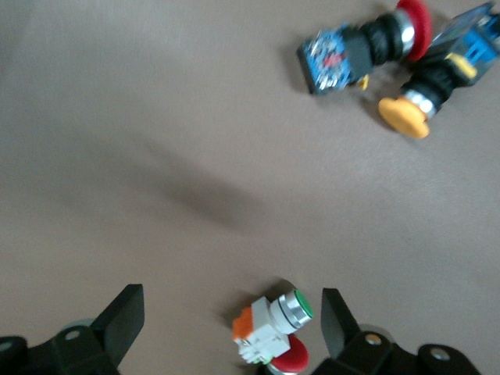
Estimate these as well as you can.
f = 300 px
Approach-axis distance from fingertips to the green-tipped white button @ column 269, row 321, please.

about 6.3 centimetres

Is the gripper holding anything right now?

No, its two black fingers are open and don't appear to be gripping anything.

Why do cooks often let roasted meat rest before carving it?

Resting helps the meat keep more of its juices when it is cut.

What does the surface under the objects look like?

Plain greyish beige with soft shadows

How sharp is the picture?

It is a bit soft and grainy, with the objects slightly blurred.

